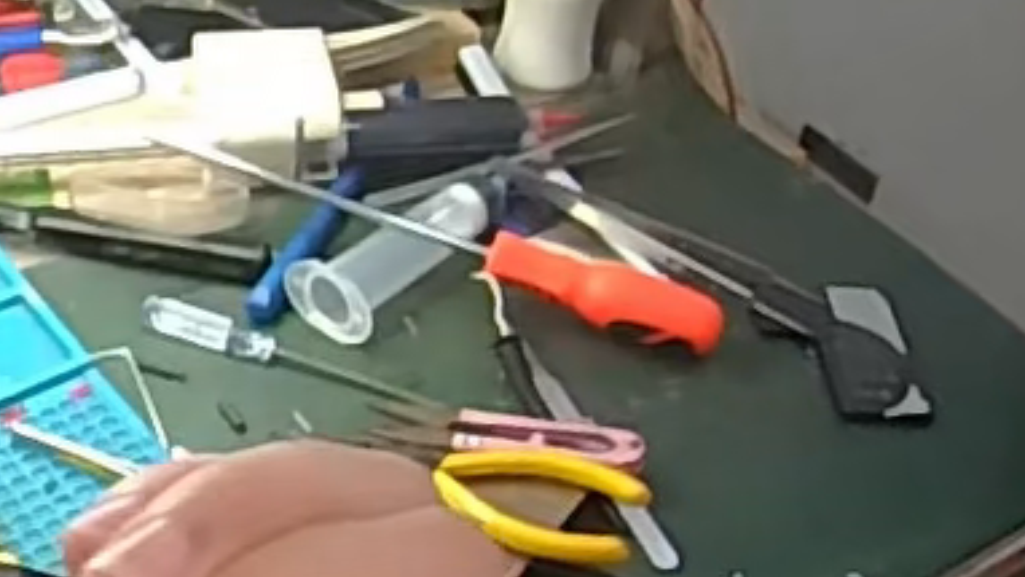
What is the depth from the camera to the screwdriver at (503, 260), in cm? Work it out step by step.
Edge pixels: (153, 141), (712, 300)
Actual size parallel to the image plane ~ 24.6 cm
Size in the image = sqrt((712 - 153)**2 + (300 - 141)**2) = 581 px
Focal length ~ 1530 px
Distance = focal length * actual size / size in the image = 1530 * 24.6 / 581 = 64.8 cm
